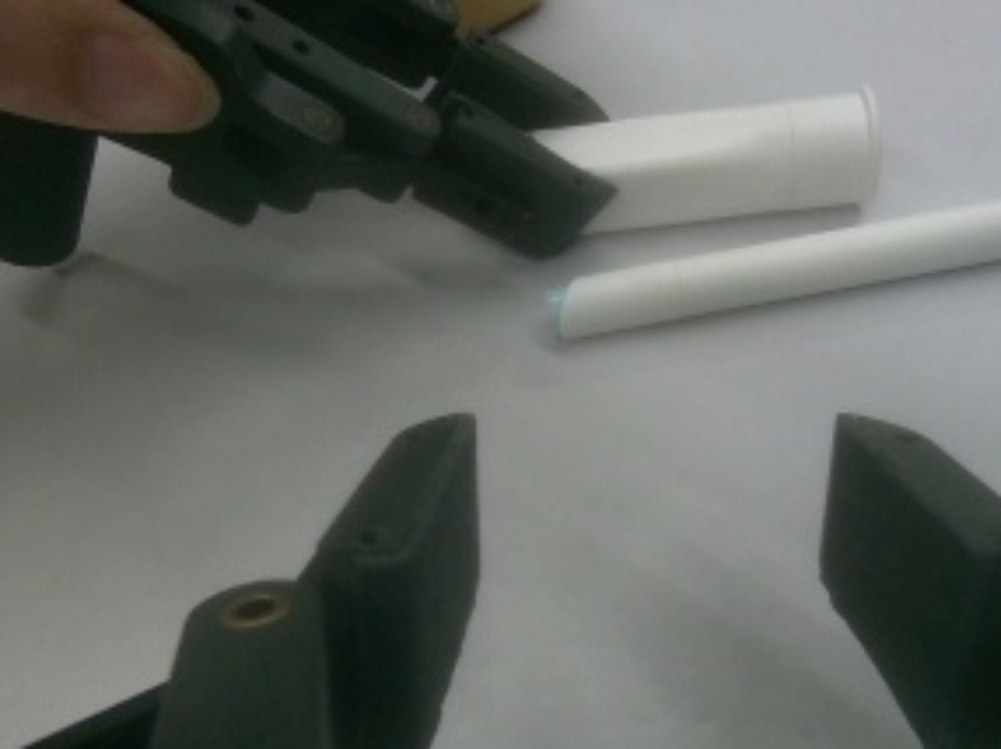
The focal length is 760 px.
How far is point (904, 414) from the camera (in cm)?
14.9
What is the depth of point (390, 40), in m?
0.178
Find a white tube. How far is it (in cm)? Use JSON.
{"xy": [771, 159], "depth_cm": 17.4}
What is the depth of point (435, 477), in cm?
8.3
